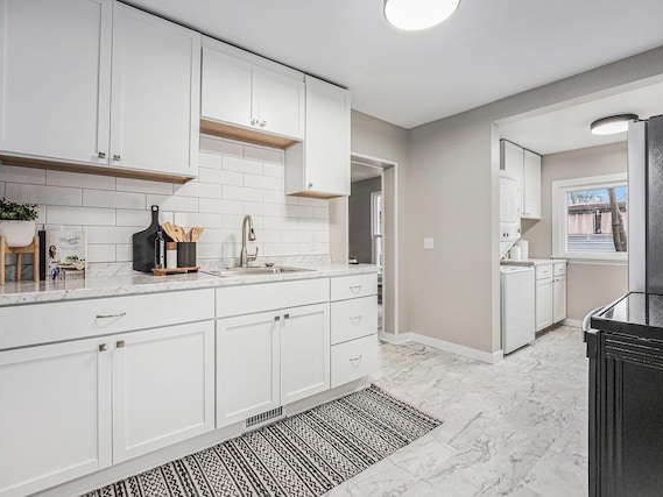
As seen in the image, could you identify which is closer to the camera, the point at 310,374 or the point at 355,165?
the point at 310,374

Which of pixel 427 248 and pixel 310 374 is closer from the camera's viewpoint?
pixel 310 374

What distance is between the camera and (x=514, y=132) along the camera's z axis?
379cm

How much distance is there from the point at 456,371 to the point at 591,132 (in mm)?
3051

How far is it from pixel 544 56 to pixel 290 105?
1.83m

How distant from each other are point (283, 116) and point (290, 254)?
1090 mm

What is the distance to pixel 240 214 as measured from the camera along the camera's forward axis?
262cm

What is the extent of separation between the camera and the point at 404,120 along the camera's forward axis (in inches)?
145

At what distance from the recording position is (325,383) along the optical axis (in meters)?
2.34

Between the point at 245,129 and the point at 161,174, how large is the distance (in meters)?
0.64

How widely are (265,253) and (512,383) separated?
2296 mm

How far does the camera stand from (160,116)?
1999 mm

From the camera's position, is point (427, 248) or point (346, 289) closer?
point (346, 289)

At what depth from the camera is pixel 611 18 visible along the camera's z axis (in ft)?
6.35

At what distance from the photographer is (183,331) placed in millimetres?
1752

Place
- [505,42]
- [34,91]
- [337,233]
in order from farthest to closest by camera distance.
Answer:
[337,233] > [505,42] > [34,91]

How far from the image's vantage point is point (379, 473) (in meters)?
1.71

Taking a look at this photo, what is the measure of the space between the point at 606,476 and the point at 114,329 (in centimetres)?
190

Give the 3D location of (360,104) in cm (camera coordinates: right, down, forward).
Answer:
(28, -138, 324)

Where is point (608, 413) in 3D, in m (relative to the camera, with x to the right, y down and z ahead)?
(0.79, 0.47, 0.95)

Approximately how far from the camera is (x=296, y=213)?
9.71 ft

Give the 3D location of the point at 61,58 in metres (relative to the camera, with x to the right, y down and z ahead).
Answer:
(-1.33, -0.93, 1.71)

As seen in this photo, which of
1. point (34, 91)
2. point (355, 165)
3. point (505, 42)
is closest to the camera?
point (34, 91)
